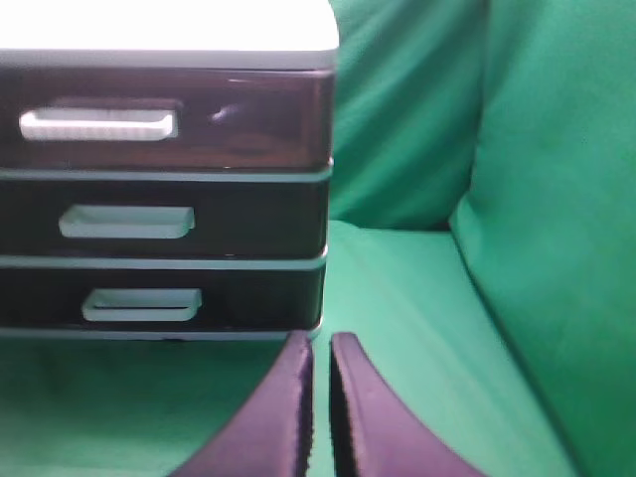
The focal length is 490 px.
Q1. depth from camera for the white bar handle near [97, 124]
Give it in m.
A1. approximately 0.351 m

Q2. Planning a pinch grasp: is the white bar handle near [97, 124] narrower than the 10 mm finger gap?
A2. no

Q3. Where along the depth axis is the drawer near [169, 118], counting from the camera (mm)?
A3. approximately 357 mm

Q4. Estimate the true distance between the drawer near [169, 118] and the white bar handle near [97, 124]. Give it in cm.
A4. approximately 5.0 cm

